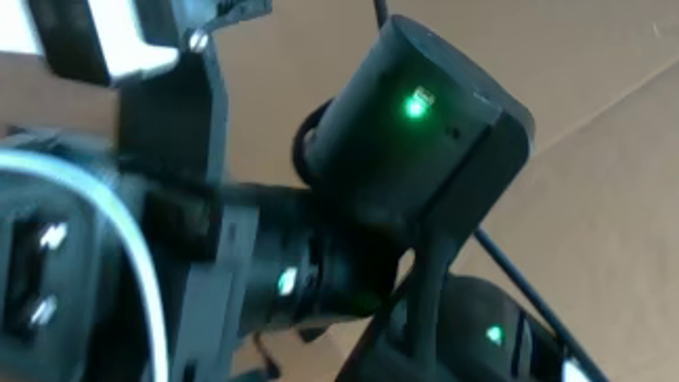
I need to know: is the spot at <669, 1> over 1000 millimeters from the camera?
A) No
B) Yes

A

How much distance lies between the spot at <112, 351> and the spot at <99, 93>, point to point?
A) 1529 millimeters
B) 375 millimeters
C) 757 millimeters

C

Report the depth value at the spot at <309, 57>.
A) 1886 millimeters
B) 477 millimeters
C) 948 millimeters
D) 3752 millimeters

C

Can you tell how far the spot at <99, 93> is from the camera?
A) 1769 millimeters
B) 3532 millimeters
C) 886 millimeters
D) 7052 millimeters

C

Does the spot at <667, 273> lie beyond 400 millimeters of the camera?
A) No
B) Yes

B

Could you estimate how far the spot at <638, 120> is from the camera?
A) 540 millimeters
B) 783 millimeters
C) 1135 millimeters

B

Which one is deeper in the image, the spot at <112, 351> or the spot at <535, 40>?
A) the spot at <112, 351>
B) the spot at <535, 40>

B

How much is the distance from the spot at <667, 273> to the spot at <309, 57>?
A) 537 millimeters
B) 316 millimeters
C) 914 millimeters
D) 1557 millimeters

A

